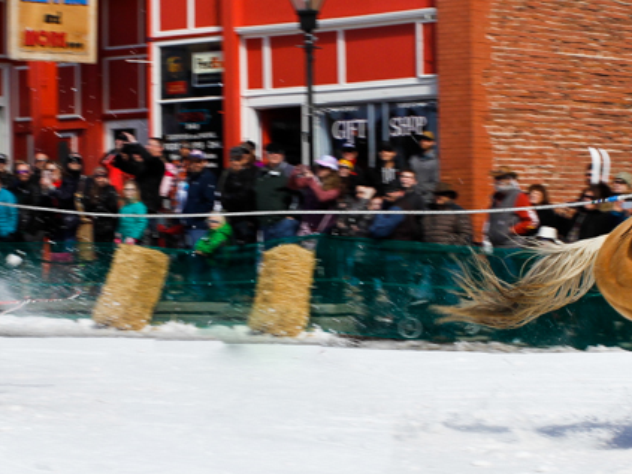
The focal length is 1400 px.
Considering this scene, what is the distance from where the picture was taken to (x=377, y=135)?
18711mm

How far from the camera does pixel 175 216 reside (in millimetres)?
14755

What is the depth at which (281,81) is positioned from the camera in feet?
64.3

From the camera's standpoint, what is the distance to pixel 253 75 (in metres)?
19.9

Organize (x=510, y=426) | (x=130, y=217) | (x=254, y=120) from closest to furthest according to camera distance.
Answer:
(x=510, y=426) → (x=130, y=217) → (x=254, y=120)

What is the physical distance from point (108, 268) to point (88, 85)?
8371mm

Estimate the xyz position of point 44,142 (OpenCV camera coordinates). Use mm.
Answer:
(-4370, -1524, 22895)

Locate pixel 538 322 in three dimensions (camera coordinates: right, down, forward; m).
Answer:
(2.15, 0.82, 13.45)

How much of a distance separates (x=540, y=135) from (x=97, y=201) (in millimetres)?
5709

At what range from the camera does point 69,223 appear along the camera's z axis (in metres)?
16.6

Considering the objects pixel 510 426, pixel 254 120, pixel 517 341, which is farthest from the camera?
pixel 254 120

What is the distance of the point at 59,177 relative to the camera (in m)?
18.2

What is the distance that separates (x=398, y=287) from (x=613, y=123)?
21.6 ft

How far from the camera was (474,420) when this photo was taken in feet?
31.6

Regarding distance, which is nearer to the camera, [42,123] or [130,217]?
[130,217]

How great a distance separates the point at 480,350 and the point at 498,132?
16.4 feet

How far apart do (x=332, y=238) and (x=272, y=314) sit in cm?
97

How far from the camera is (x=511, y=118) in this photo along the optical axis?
1775cm

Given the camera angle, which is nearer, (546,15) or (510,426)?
(510,426)

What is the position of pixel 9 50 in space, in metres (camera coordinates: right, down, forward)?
(-4.54, -2.78, 21.06)

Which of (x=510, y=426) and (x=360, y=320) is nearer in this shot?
(x=510, y=426)

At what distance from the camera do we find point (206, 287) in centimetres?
1439

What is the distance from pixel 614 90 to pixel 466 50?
8.71 feet
